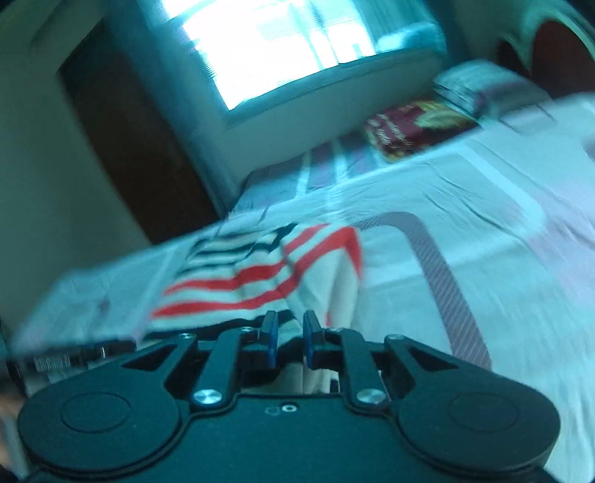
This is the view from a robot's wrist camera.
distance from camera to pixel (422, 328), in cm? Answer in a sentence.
Pixel (422, 328) has a depth from the camera of 19.3 centimetres.
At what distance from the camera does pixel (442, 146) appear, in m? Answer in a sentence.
From where the picture was taken, pixel (442, 146) is about 0.406 metres away.
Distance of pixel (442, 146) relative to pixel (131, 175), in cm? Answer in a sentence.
The straight-line distance between pixel (131, 175) and pixel (442, 146) is 226.9 centimetres.
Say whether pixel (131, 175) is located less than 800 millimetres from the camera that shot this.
no
